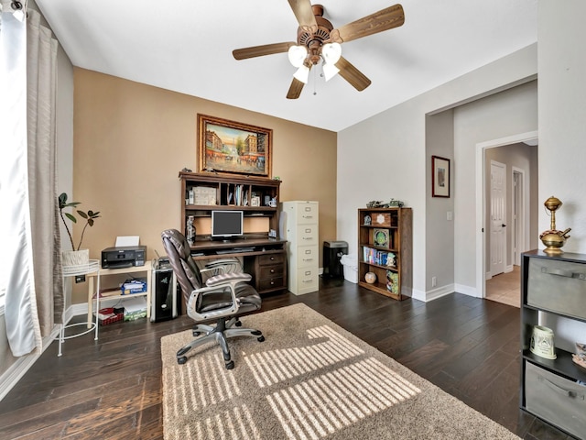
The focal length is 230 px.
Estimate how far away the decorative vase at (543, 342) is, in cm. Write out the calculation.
Opposite edges: (543, 326), (543, 358)
Real span ≈ 18.9 cm
Span in pixels = 358 - 326 = 32 px
Depth = focal length · real span / span in pixels = 230 · 18.9 / 32 = 135.8 cm
